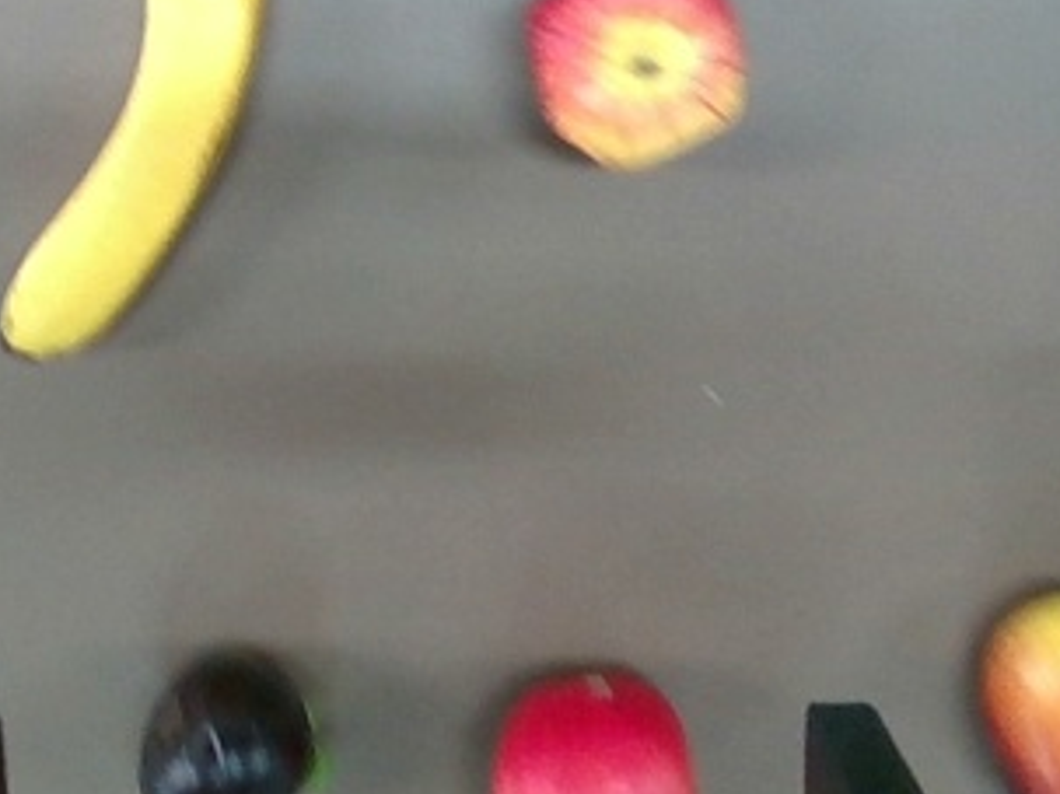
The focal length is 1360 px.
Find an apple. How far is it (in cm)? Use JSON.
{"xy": [638, 54], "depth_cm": 39.9}
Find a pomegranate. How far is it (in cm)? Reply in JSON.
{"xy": [596, 788], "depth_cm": 45.6}
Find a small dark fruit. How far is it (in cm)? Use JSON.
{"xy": [232, 743], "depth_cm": 45.9}
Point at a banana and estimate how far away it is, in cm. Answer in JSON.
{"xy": [152, 61], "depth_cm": 42.1}
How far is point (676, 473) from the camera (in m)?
0.495
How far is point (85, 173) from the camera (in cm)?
45.8
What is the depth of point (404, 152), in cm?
46.2
